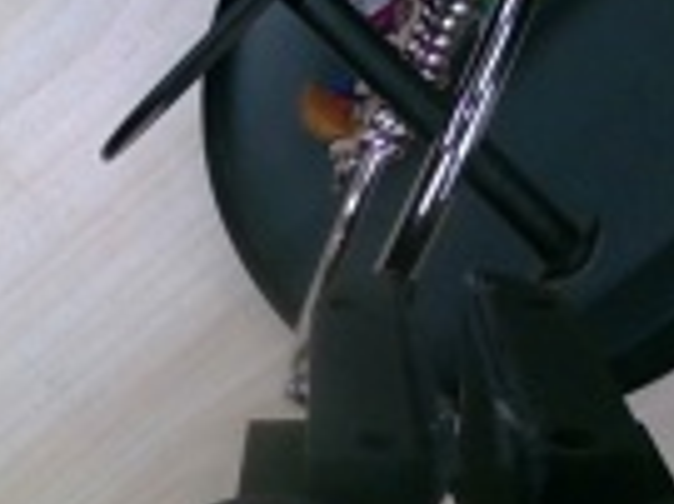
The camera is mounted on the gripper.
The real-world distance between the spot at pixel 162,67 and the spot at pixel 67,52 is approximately 2.5 cm.
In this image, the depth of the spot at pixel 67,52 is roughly 28.4 cm.
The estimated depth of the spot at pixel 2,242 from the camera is 29.1 cm.
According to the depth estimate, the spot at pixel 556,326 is 10.0 cm from the camera.
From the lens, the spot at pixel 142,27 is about 28.3 cm away.
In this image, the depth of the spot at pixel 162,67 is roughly 28.5 cm.
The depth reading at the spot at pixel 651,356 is 29.2 cm.
